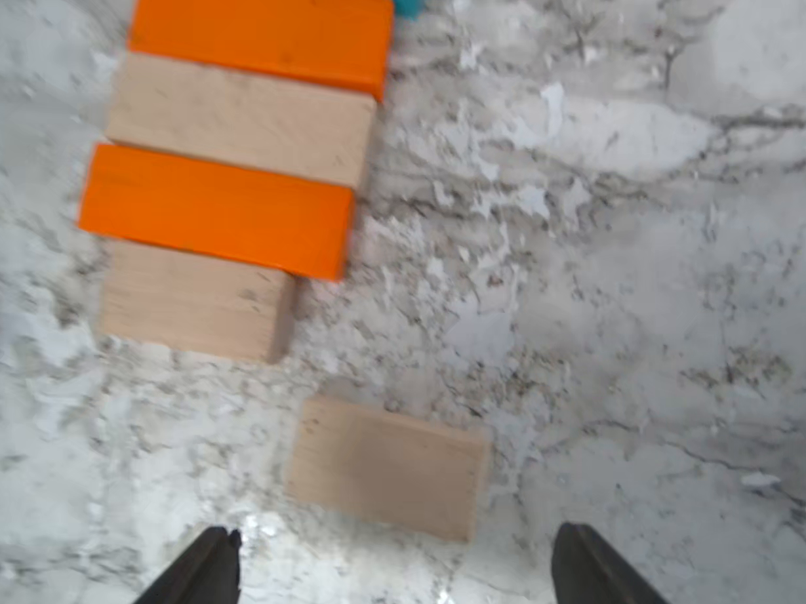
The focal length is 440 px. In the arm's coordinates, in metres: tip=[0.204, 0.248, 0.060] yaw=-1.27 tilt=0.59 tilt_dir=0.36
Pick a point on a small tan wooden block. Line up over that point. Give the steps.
Small tan wooden block: pixel (385, 466)
Spot straight below the gripper: (389, 502)
Gap right in the picture ~ -0.001 m
Gap up in the picture ~ 0.010 m
Picture right, in the arm's axes = (cos(yaw), sin(yaw)) = (cos(-1.27), sin(-1.27)) = (0.296, -0.955)
Picture up, in the arm's axes = (-sin(yaw), cos(yaw)) = (0.955, 0.296)
Move = gap right * picture right + gap up * picture up = -0.001 * (0.296, -0.955) + 0.010 * (0.955, 0.296) = (0.009, 0.004) m
New position = tip + move = (0.204, 0.248) + (0.009, 0.004) = (0.213, 0.252) m
Distance to move = sqrt(0.009**2 + 0.004**2) = 0.010 m
Already lined up (within 0.02 m)? 0.010 < 0.02, so yes
